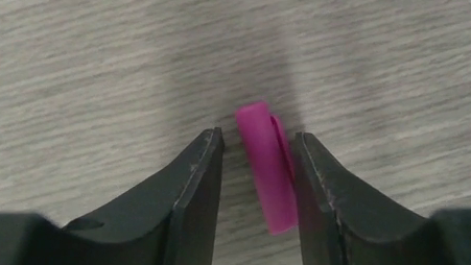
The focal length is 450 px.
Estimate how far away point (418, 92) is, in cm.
15.5
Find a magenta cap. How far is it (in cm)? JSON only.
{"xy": [265, 143], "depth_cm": 14.7}
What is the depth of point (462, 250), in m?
0.033
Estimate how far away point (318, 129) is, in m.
0.154
